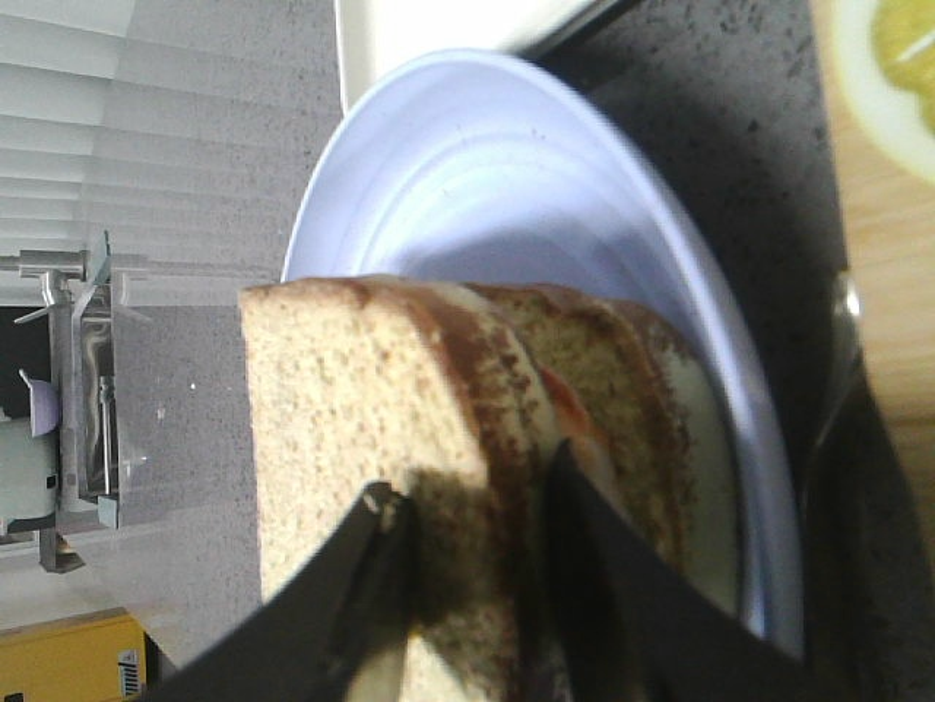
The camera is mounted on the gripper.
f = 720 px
the move, not forward, that aims the claw at the plate at (472, 168)?
=> 1 mm left and 44 mm up to line up with the plate at (472, 168).
the move, not forward, that aims the claw at the cutting board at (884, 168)?
=> 55 mm right and 57 mm up to line up with the cutting board.
the move, not forward, that aims the claw at the bread at (403, 383)?
=> 12 mm left and 25 mm up to line up with the bread at (403, 383).
The plate at (472, 168): how far in front of the fingers, along the direction the hand points?
=> About 100 mm, forward only.
